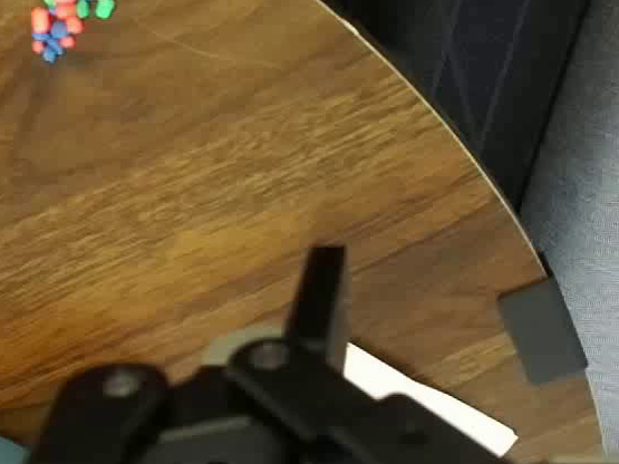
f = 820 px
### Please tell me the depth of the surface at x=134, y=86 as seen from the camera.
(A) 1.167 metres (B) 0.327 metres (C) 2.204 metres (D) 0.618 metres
B

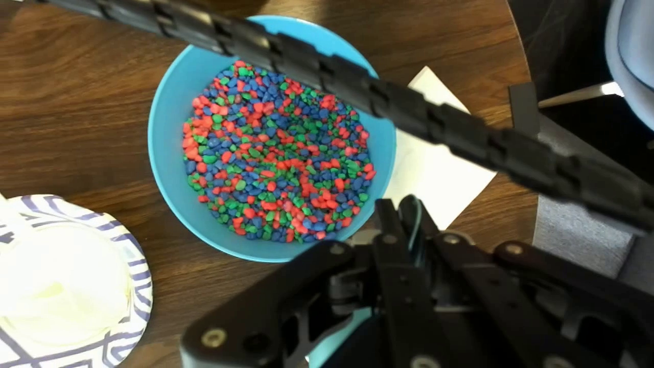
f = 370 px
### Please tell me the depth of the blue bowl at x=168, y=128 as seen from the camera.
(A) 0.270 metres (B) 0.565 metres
A

